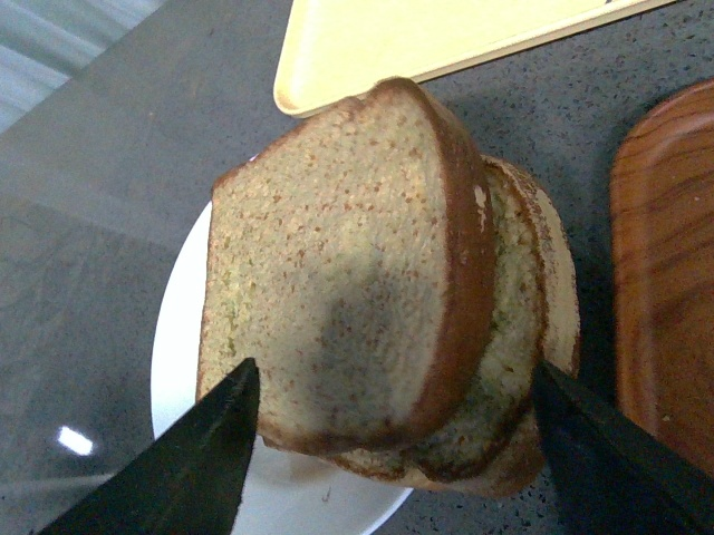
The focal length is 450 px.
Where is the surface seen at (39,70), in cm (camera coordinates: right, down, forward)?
(-51.0, -32.5, 70.7)

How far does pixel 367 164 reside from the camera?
4.89 inches

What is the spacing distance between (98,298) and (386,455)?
39.1 centimetres

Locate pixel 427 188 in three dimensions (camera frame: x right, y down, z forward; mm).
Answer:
(17, -20, 107)

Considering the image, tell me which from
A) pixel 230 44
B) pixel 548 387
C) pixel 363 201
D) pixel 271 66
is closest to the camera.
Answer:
pixel 548 387

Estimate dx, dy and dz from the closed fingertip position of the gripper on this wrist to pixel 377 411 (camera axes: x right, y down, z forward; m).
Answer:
(-0.003, 0.011, 0.005)

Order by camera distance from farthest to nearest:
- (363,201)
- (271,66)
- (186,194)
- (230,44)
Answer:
(230,44)
(186,194)
(271,66)
(363,201)

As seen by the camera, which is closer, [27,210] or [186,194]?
[186,194]

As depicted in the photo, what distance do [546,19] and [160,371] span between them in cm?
27.0

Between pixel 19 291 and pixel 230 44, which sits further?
pixel 19 291

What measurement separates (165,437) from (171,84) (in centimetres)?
48.0

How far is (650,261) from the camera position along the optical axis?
141mm

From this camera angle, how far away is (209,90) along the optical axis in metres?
0.405

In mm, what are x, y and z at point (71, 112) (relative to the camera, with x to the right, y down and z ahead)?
(-420, -237, 648)

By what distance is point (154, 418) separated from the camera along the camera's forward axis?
0.805 feet

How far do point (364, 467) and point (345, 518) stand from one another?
1.62 inches

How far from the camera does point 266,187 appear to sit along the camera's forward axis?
0.520 ft

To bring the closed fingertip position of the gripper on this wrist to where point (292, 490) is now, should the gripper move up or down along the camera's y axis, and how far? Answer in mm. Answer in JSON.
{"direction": "down", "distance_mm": 69}

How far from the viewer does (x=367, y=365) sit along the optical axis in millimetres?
110

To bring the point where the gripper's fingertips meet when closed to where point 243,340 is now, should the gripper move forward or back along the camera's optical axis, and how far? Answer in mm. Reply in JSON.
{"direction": "forward", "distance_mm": 50}

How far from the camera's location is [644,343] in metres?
0.136

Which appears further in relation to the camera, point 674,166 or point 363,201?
point 674,166

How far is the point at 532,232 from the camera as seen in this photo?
0.362ft

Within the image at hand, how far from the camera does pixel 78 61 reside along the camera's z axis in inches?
26.66

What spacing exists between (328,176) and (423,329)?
5.9cm

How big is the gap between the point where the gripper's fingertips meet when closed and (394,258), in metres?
0.028
